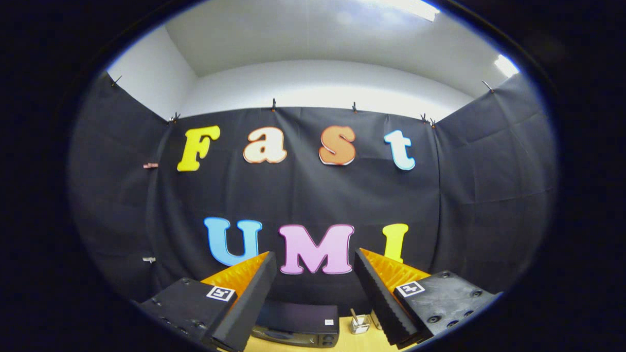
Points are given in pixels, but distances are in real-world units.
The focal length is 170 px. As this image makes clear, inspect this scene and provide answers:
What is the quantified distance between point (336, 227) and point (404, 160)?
1.814 ft

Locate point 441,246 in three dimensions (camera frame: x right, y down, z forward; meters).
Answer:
(0.745, 0.476, 0.650)

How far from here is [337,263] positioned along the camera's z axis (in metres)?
0.671

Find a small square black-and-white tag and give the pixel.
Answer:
(221, 293)

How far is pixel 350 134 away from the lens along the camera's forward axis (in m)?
0.850

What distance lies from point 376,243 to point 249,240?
0.616 metres

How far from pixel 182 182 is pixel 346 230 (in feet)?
3.090

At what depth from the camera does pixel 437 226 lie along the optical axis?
0.724 metres

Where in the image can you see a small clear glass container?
[360, 323]

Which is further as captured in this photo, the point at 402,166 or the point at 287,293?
the point at 402,166

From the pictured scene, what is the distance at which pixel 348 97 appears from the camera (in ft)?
4.125

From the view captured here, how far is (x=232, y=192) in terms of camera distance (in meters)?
0.750

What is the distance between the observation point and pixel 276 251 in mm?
688

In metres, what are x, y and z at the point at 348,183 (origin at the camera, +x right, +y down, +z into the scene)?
(0.172, 0.043, 0.791)

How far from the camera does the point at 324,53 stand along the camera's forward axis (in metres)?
1.311

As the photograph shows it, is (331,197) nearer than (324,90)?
Yes

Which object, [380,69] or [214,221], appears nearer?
[214,221]

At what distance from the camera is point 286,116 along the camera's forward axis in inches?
34.30

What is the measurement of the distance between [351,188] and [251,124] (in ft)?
2.210

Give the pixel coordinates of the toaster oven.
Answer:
[297, 325]

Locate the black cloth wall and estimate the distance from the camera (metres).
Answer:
(310, 194), 0.763 metres
